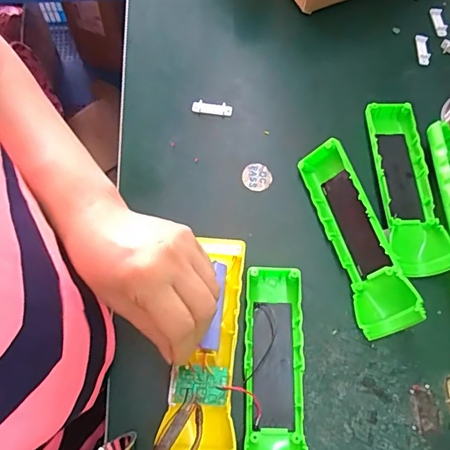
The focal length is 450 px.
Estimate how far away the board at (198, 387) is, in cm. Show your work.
Endpoints: (170, 382), (228, 382)
Physical size: about 4.0 cm
Size in pixels = 228 - 170 = 58 px
Depth = focal length * physical size / size in pixels = 450 * 4.0 / 58 = 31.0 cm
